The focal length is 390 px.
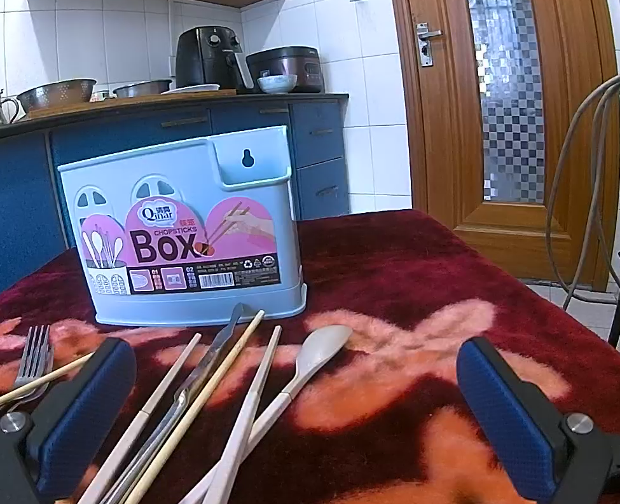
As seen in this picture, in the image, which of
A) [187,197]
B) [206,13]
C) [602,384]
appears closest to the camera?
[602,384]

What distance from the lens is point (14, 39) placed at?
0.837 metres

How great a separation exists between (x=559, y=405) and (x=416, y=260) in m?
0.239

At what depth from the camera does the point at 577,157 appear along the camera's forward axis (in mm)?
1185

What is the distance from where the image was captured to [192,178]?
0.262m

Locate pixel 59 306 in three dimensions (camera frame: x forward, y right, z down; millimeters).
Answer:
(338, -255, 59)

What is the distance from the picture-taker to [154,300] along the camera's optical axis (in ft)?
0.965

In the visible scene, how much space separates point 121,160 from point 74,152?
0.560 m

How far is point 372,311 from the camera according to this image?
0.957 feet

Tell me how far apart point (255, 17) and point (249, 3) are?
82 millimetres

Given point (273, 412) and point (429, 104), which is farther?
point (429, 104)

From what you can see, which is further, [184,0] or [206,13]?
[206,13]

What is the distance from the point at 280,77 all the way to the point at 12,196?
99.8cm

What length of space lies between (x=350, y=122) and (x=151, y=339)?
5.027 feet

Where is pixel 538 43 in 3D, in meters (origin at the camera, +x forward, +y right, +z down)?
(1.113, 0.864, -0.755)

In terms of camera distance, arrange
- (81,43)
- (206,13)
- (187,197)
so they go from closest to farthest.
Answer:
(187,197), (81,43), (206,13)

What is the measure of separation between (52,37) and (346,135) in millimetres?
1268

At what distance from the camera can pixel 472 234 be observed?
4.944 feet

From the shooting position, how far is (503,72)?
4.050ft

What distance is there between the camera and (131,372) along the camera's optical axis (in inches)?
3.98

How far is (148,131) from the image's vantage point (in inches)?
32.70

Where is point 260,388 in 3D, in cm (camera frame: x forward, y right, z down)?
(19.7, -2.6, 7.2)

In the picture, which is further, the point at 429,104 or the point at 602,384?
the point at 429,104
